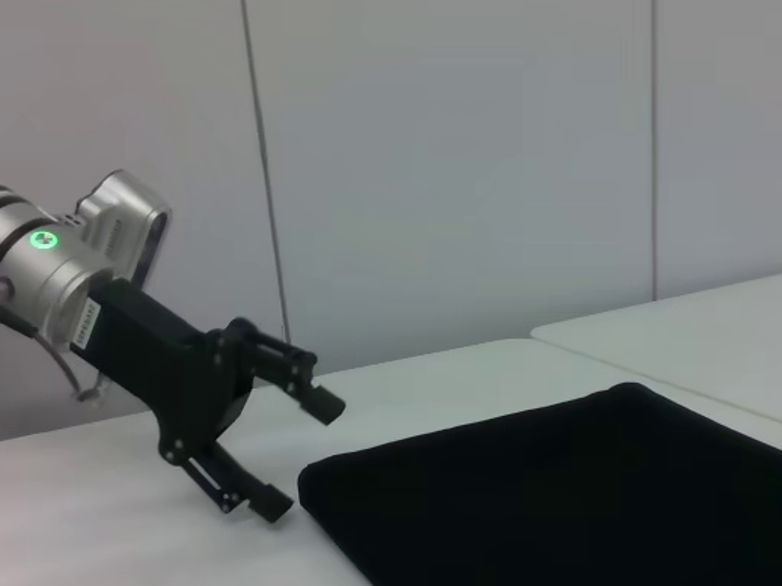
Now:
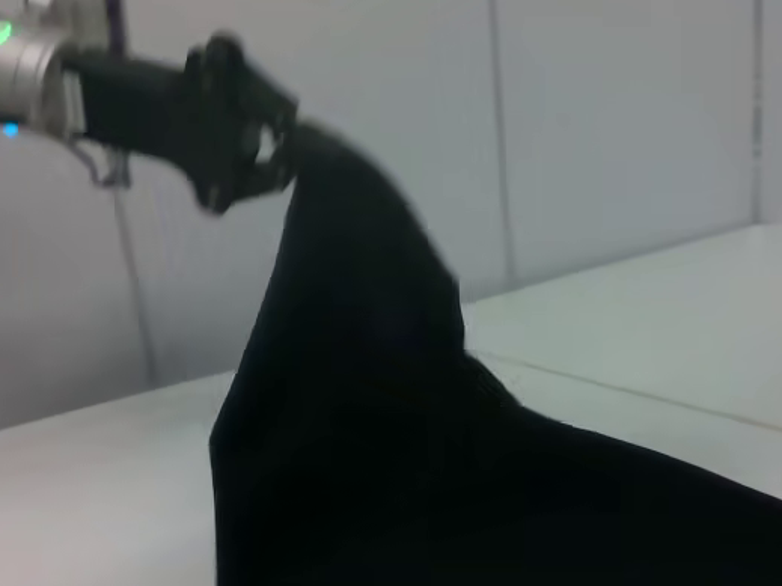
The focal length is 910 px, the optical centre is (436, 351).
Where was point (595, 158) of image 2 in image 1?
[755, 166]
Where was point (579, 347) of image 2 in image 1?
[729, 368]
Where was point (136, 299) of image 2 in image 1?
[280, 289]
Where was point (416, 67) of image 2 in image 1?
[572, 66]
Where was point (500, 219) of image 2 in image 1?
[648, 225]
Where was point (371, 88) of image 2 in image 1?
[524, 86]
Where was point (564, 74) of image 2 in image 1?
[728, 76]
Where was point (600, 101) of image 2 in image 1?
[765, 106]
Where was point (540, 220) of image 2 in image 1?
[690, 229]
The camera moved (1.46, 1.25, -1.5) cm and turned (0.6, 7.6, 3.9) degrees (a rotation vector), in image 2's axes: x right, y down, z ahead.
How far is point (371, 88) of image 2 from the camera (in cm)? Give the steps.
Match in image 1: (524, 86)
Lens distortion: small
Without the rotation = (524, 86) rotated by (-0.6, -7.6, -3.9) degrees = (385, 96)
Disparity in x = 385 - 371 = 14 px
Pixels from centre = 385 - 436 = -51 px
Depth = (focal length × move right - pixels from centre × move ahead) / disparity = (910 × 1.46 - (-51) × (-1.5)) / 14 = (1328.6 - 76.5) / 14 = 1252.1 / 14 = 89.4 cm
